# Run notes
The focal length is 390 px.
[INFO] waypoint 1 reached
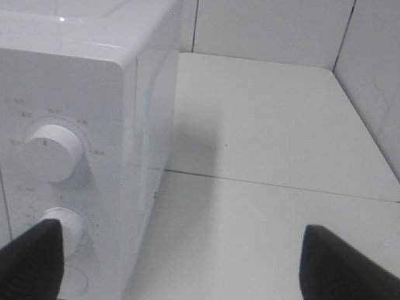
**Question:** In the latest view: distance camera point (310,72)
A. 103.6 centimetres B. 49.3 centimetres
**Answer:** A.

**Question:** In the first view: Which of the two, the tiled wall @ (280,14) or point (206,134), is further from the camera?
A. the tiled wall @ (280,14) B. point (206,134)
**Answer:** A.

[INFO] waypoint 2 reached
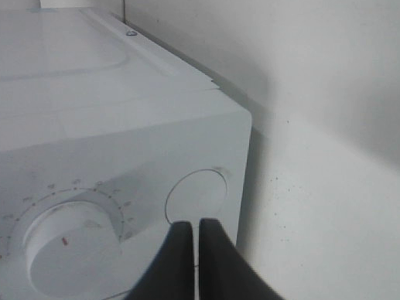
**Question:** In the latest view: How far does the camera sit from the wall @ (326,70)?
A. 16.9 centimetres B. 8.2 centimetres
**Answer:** A.

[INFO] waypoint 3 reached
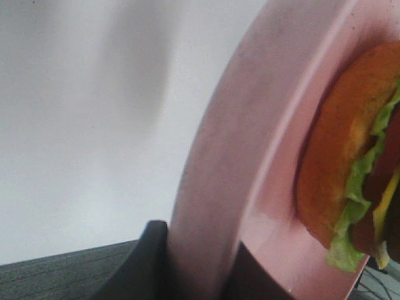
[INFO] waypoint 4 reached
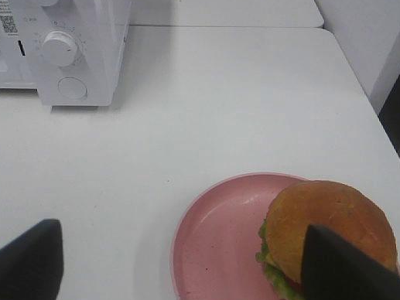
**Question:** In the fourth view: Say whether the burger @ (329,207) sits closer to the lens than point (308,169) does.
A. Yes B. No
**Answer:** A.

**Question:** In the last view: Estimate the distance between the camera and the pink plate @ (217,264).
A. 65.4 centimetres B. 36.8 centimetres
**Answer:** B.

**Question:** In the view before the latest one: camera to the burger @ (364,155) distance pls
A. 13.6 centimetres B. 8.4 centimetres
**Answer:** A.

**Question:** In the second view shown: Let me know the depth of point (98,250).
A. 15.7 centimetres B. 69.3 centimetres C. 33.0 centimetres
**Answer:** A.

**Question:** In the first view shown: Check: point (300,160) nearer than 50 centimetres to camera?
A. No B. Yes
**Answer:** A.

